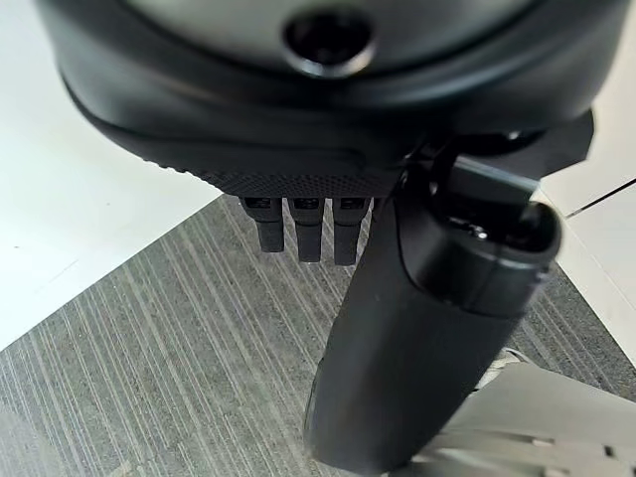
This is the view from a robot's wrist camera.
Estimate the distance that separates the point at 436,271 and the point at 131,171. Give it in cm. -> 55.3
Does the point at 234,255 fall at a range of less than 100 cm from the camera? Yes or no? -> Yes
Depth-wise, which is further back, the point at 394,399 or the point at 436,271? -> point at 394,399
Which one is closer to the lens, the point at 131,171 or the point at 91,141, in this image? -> point at 91,141
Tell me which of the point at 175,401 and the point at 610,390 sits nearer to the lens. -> point at 610,390
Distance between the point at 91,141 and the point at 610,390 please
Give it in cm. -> 86.6
